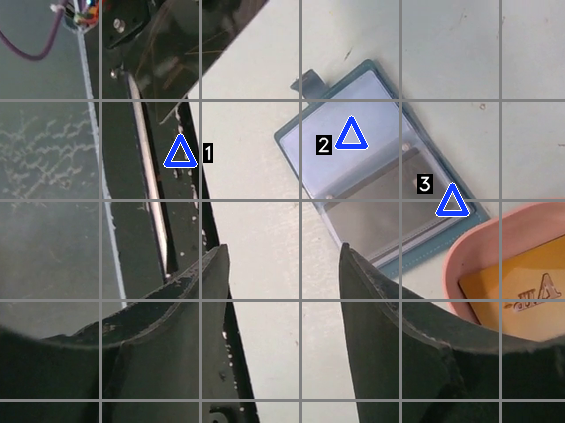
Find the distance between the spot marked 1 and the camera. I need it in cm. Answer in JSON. {"estimate_cm": 39.5}
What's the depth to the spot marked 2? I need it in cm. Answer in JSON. {"estimate_cm": 30.2}
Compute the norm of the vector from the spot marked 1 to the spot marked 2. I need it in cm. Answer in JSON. {"estimate_cm": 18.6}
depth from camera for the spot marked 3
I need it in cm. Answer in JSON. {"estimate_cm": 26.2}
